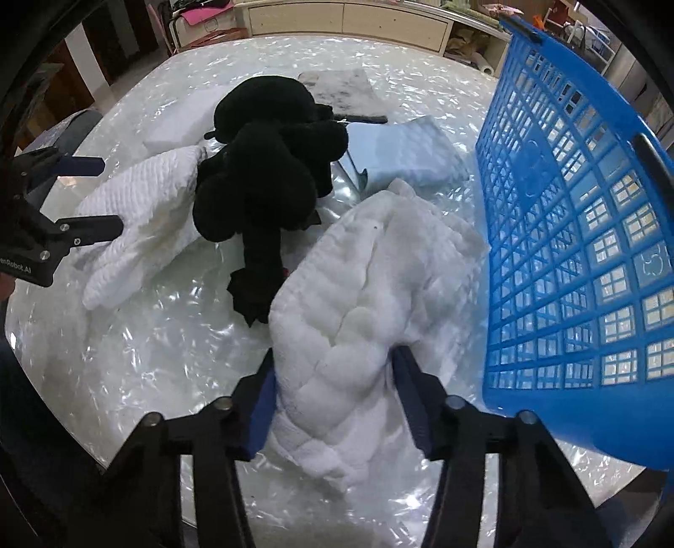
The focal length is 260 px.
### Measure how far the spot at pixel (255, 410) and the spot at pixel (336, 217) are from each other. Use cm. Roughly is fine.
roughly 10 cm

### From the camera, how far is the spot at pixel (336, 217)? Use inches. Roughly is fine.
The depth is 5 in.

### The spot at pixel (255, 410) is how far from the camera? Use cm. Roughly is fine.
Close to 7 cm.

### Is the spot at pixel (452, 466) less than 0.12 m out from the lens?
Yes

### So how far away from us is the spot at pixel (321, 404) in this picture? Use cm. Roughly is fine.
The spot at pixel (321, 404) sits about 9 cm away.

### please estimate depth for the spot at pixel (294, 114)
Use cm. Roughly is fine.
That's 10 cm.

